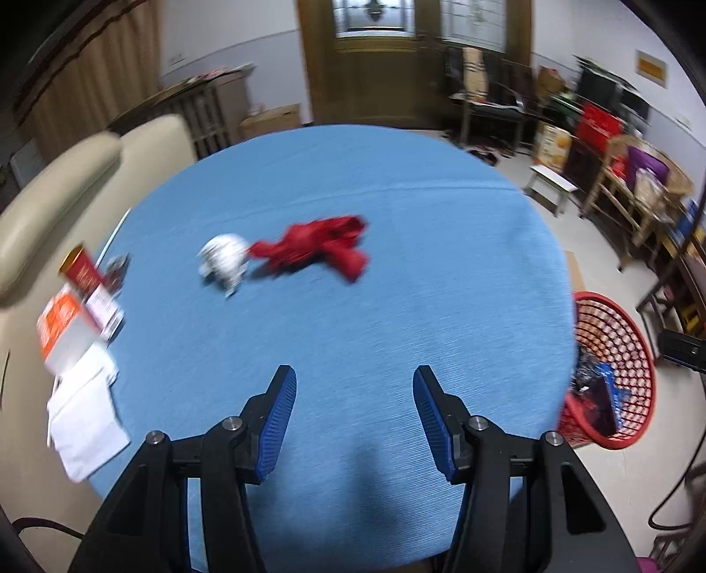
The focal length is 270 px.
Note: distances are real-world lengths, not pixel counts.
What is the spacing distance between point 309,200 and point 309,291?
0.574 feet

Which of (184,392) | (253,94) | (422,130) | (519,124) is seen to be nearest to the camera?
(184,392)

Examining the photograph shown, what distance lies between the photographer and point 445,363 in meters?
0.214

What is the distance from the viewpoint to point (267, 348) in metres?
0.235

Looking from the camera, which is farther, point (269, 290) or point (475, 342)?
point (269, 290)

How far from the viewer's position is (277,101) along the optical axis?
1920mm

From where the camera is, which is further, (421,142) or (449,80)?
(449,80)

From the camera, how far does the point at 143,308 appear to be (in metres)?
0.279

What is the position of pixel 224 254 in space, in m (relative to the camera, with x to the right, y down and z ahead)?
(-0.135, -0.052, 0.262)

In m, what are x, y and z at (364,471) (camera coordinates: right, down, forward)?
(0.009, 0.121, 0.168)

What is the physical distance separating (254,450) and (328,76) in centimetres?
272.4

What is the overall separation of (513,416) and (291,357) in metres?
0.196

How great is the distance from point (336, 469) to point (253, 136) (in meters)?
2.349

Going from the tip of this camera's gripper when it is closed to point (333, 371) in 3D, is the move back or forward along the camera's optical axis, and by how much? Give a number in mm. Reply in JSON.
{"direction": "forward", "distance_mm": 88}

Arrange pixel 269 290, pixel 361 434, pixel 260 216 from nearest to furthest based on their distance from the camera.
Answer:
pixel 361 434, pixel 269 290, pixel 260 216

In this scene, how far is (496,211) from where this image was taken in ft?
1.102

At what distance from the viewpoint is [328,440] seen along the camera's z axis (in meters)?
0.184

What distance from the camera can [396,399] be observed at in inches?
7.87

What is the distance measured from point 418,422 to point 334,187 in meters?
0.347

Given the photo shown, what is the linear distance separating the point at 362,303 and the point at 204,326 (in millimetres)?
166

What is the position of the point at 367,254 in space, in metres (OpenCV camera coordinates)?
(0.018, -0.053, 0.297)

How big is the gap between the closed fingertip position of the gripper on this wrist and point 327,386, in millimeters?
89

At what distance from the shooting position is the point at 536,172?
1.281m

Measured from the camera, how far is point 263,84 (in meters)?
1.759

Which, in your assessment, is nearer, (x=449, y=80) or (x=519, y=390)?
(x=519, y=390)

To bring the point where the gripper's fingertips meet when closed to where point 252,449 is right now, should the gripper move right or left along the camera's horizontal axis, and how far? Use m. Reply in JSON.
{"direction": "left", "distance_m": 0.029}

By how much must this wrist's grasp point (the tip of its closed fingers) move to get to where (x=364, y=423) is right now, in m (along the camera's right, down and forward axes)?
(0.010, 0.056, 0.060)
